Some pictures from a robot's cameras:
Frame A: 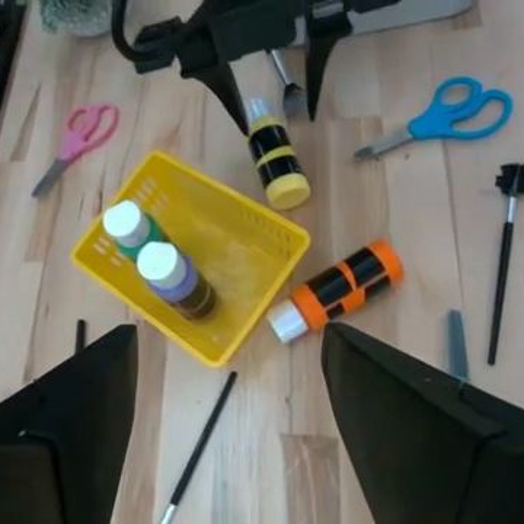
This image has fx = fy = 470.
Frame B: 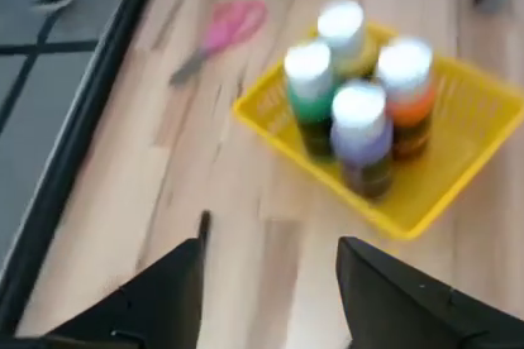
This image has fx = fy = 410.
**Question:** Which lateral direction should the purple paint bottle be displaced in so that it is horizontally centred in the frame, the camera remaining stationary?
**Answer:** left

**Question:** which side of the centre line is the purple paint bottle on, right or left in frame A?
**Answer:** left

